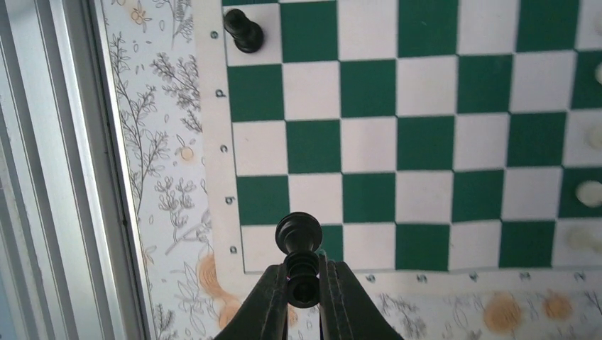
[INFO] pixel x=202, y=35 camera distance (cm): 19.8
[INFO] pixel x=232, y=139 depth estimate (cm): 21.0
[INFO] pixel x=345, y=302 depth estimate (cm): 6.5
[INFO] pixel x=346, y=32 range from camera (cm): 19.3
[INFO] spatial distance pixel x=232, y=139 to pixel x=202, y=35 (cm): 7.0
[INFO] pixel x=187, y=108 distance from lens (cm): 20.9
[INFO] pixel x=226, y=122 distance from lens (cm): 20.8
